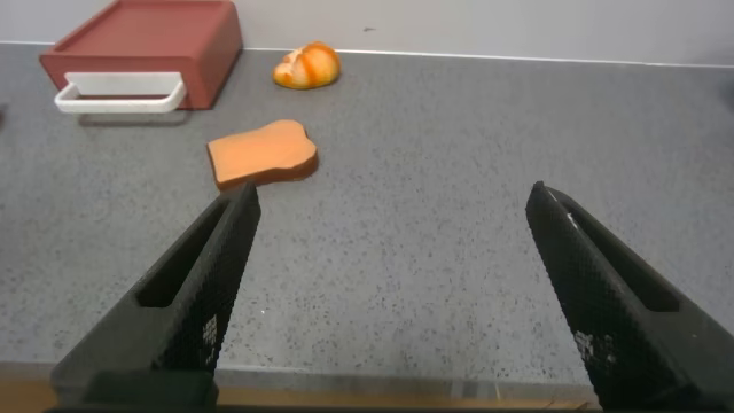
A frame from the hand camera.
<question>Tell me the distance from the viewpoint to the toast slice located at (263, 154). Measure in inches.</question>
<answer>16.7in</answer>
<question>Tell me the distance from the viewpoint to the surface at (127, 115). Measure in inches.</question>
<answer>20.4in</answer>
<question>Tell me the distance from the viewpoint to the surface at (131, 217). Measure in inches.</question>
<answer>15.1in</answer>
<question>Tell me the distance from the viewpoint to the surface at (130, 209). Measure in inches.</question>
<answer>15.4in</answer>
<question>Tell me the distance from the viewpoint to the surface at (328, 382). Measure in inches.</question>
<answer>11.1in</answer>
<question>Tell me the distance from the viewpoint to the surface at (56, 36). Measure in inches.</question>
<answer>25.8in</answer>
